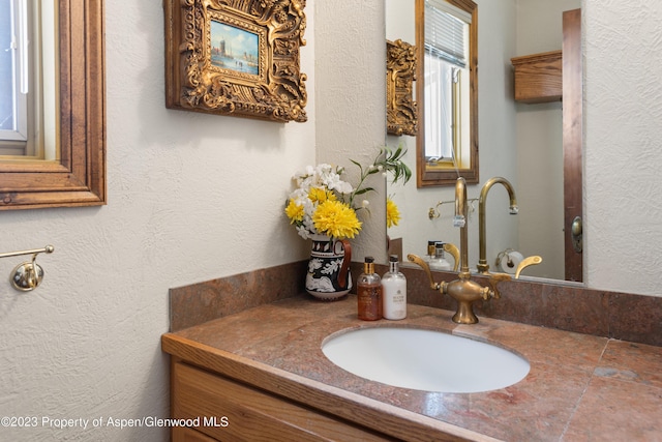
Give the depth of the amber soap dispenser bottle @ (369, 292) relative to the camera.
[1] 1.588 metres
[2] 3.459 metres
1
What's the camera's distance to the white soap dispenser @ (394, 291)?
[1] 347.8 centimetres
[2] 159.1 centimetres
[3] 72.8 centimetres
2
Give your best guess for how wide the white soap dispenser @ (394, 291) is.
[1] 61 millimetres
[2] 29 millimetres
1
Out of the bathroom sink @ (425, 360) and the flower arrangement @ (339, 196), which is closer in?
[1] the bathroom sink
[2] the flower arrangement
1
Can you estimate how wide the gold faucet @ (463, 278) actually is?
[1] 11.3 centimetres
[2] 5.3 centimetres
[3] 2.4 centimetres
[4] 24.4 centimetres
4
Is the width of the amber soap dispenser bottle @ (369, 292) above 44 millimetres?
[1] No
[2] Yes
2
